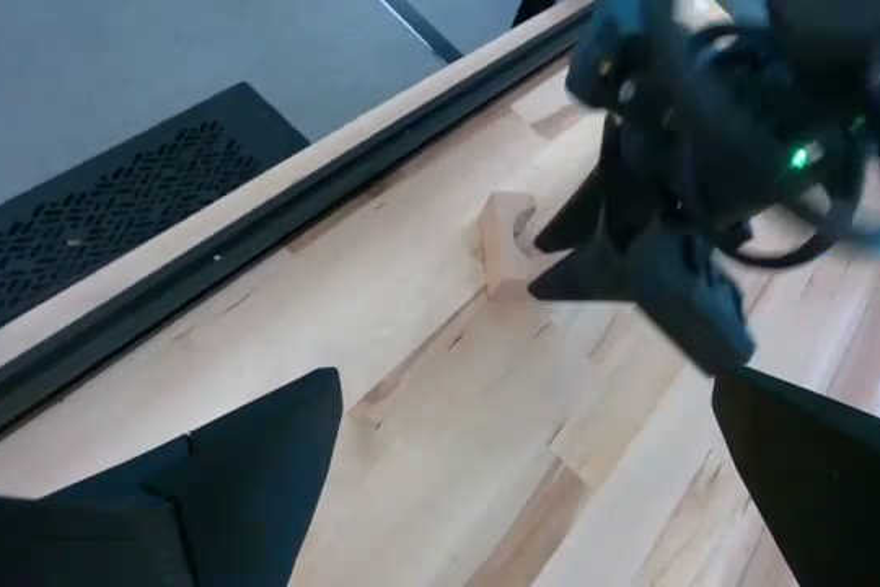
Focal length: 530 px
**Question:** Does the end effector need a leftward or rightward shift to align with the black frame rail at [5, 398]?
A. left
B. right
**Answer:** A.

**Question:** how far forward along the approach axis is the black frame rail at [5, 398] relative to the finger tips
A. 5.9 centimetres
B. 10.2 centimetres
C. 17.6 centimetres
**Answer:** B.

